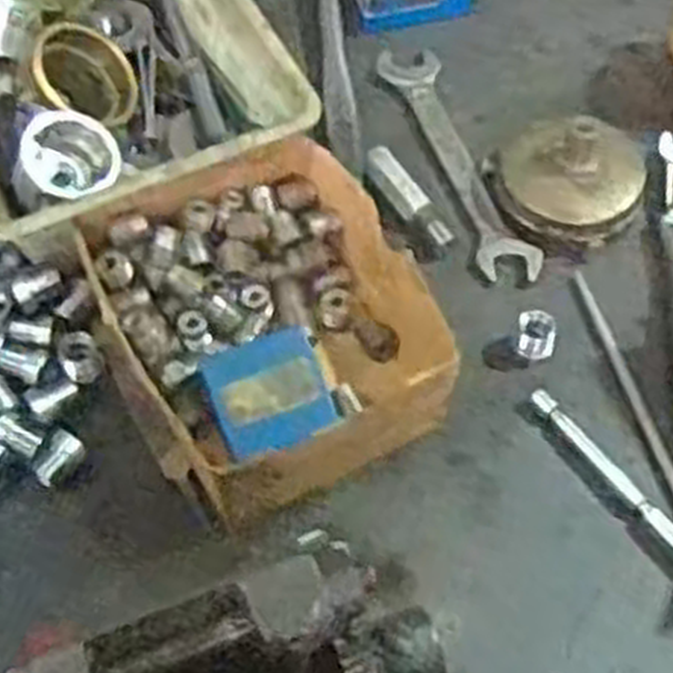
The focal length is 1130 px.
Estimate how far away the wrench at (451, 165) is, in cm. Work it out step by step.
Edges: (394, 53), (521, 286)
Physical size parallel to the image plane ≈ 14.7 cm
Size in the image = √((521 - 394)² + (286 - 53)²) = 265 px
Depth = focal length · physical size / size in the image = 1130 · 14.7 / 265 = 62.7 cm
